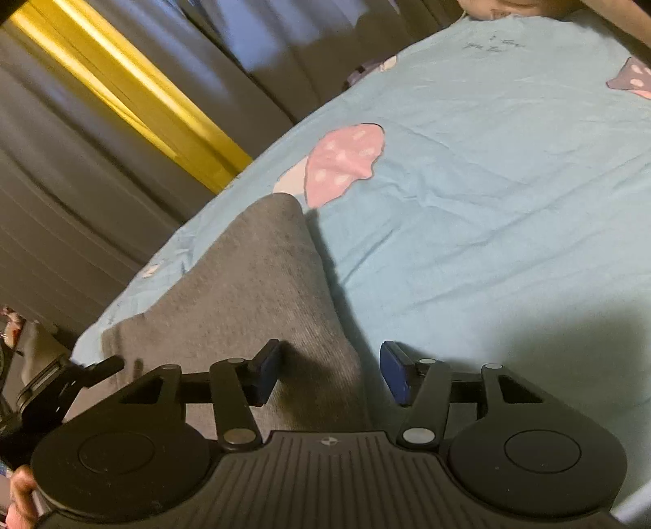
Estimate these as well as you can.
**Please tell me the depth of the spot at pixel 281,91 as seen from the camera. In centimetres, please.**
approx. 96.7 cm

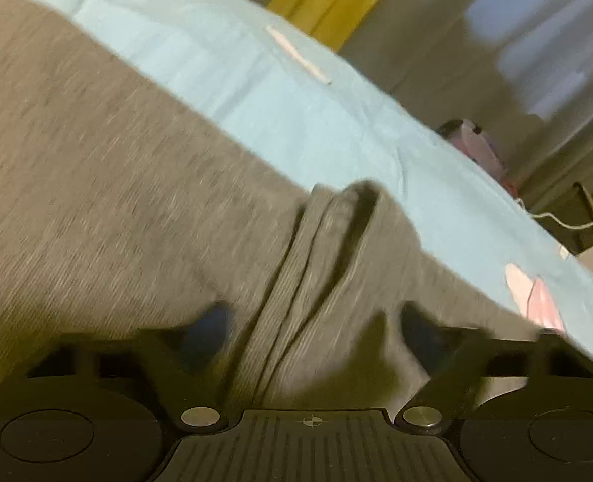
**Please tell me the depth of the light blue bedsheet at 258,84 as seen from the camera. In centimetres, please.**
approx. 25.5 cm

